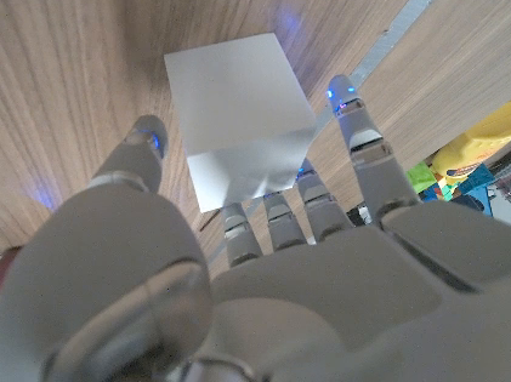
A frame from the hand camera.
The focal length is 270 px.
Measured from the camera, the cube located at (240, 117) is 134 mm away.
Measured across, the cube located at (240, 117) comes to 65 mm.
